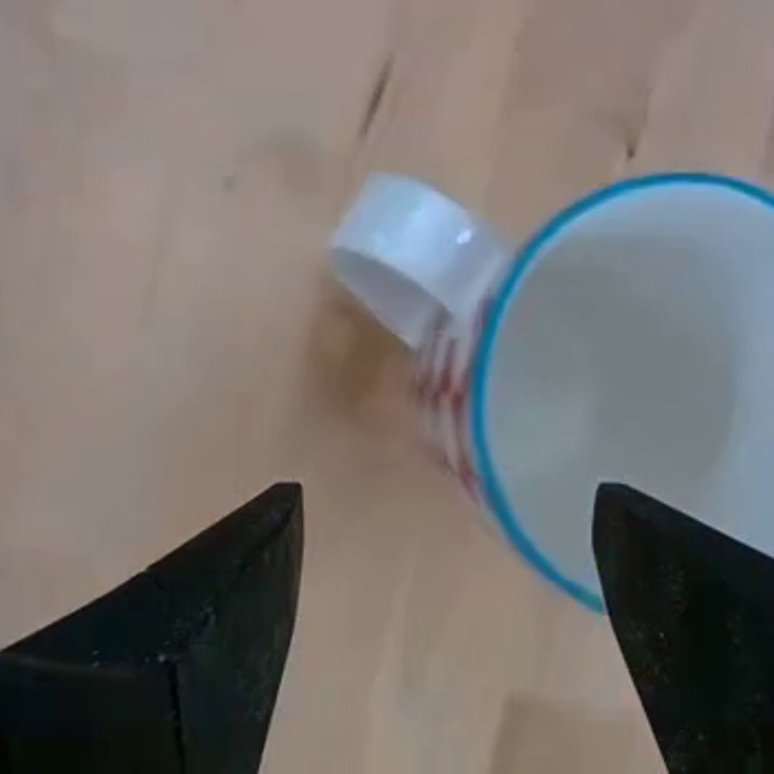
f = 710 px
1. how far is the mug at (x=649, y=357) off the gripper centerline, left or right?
3.1 in to the right.
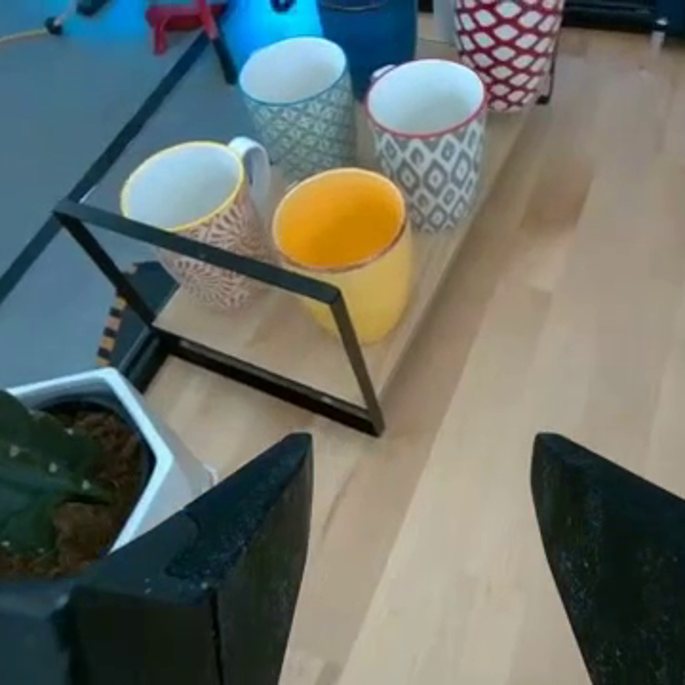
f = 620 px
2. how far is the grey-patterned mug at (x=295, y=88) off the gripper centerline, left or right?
2.5 in to the left.
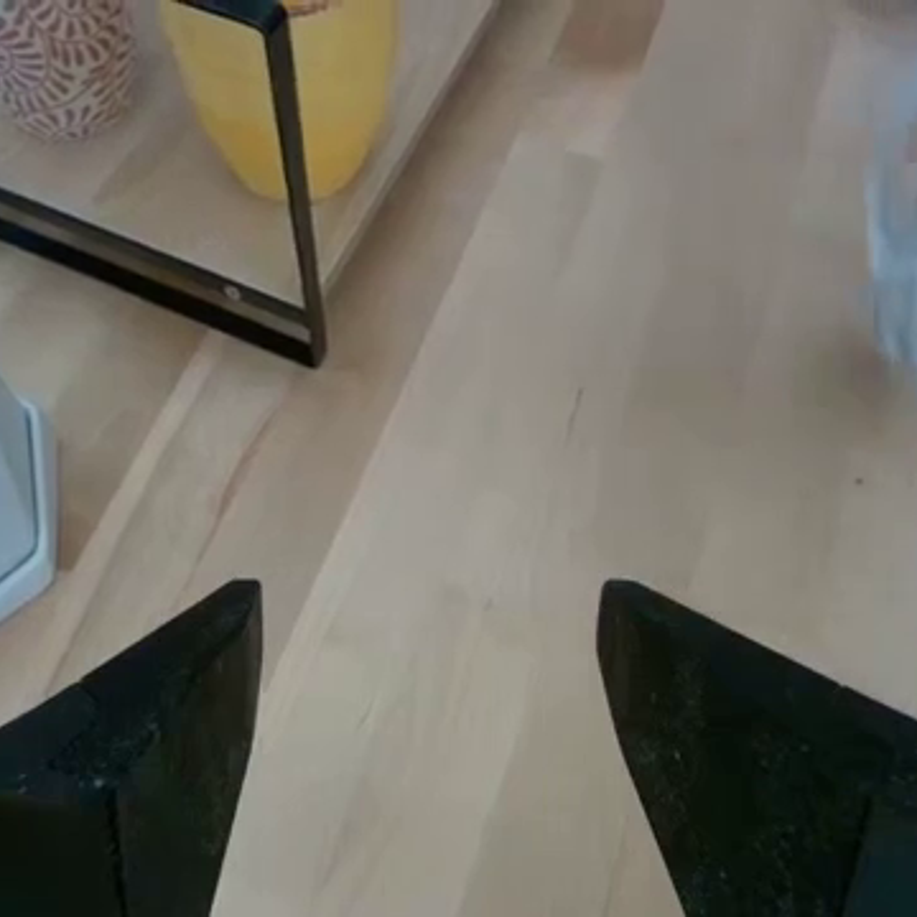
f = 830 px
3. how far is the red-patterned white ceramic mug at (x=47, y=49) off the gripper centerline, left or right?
5.2 in to the left.
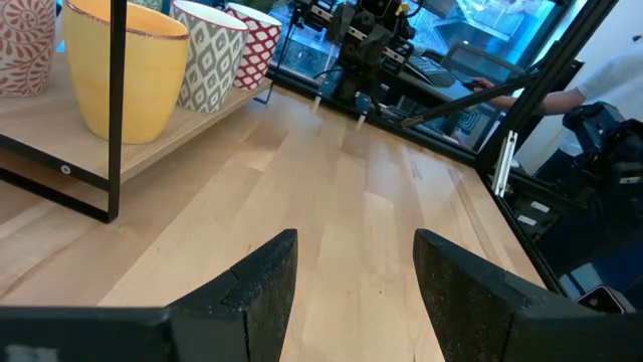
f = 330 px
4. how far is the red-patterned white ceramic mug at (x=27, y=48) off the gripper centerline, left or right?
10.2 in to the left.
